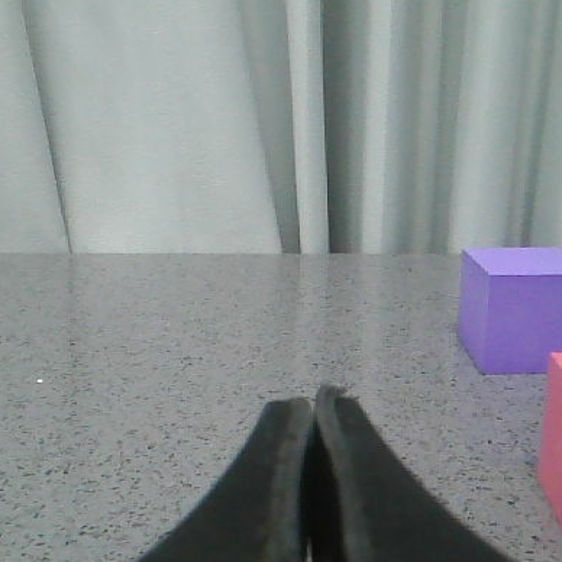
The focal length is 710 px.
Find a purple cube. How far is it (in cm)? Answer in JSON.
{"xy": [526, 297], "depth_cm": 39.6}
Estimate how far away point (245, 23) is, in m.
0.628
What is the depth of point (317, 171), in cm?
66.1
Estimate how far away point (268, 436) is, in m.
0.104
